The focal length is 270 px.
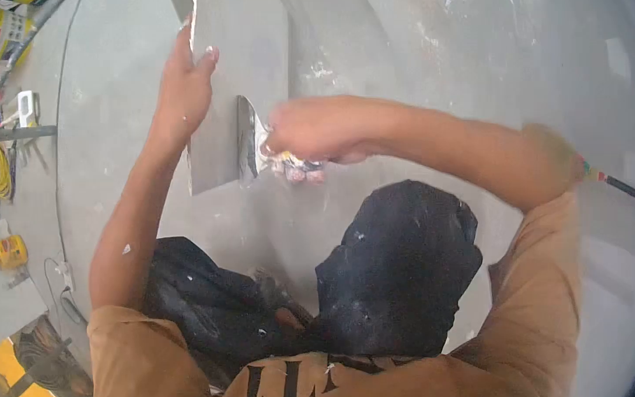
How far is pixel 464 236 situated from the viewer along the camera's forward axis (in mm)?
264

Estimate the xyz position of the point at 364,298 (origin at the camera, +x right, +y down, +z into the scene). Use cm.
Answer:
(4.9, 9.8, 25.1)

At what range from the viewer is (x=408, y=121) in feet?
0.656

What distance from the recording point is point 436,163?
232 millimetres

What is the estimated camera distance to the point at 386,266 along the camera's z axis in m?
0.244

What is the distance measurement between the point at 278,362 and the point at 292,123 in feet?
0.947

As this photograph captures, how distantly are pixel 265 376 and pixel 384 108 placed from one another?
1.048 ft

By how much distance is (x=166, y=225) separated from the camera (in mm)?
750

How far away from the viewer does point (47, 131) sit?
599 millimetres

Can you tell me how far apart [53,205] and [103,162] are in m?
0.369

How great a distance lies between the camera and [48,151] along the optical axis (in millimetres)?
620

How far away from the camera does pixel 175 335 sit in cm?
31.2

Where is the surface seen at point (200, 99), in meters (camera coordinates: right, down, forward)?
(-0.118, -0.102, 0.244)

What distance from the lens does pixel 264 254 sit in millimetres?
751

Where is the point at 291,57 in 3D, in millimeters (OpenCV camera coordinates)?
(-56, -367, 631)
